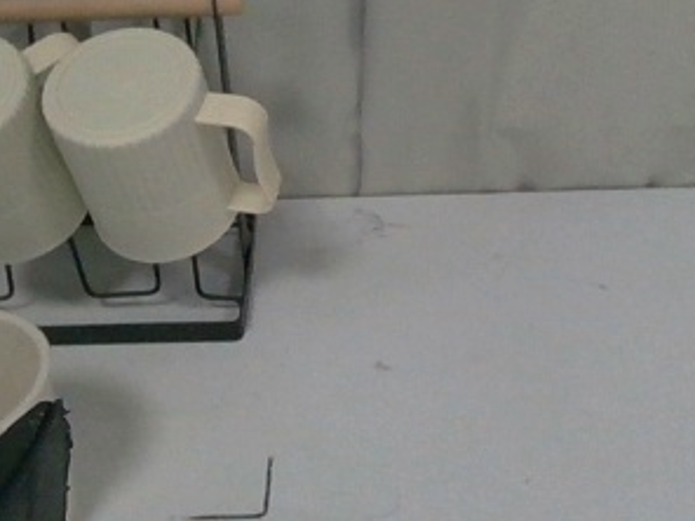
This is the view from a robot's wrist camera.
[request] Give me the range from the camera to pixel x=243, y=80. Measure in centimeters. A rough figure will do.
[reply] I'd say 58 cm.
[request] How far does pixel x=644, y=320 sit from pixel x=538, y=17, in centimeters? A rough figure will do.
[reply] It's about 19 cm.
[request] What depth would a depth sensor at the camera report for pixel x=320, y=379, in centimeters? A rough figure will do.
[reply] 50 cm or so.
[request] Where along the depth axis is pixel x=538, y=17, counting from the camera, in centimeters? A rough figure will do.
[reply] Pixel x=538, y=17 sits about 56 cm away.
